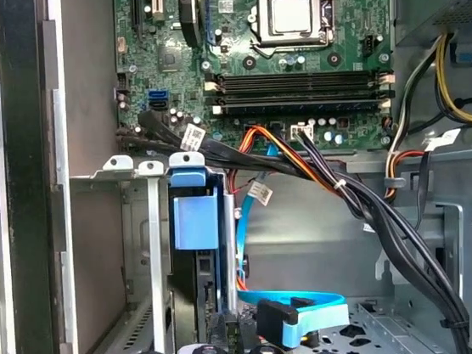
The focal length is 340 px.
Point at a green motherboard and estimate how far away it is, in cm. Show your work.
Location: (157, 61)
Opposite edges: (117, 69), (390, 69)
Size in the image = 390 - 117 = 273 px
True size ≈ 24.1 cm
Depth = focal length × true size / size in the image = 340 × 24.1 / 273 = 30.0 cm
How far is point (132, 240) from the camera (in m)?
0.323
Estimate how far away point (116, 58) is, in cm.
30.1
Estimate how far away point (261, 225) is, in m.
0.322
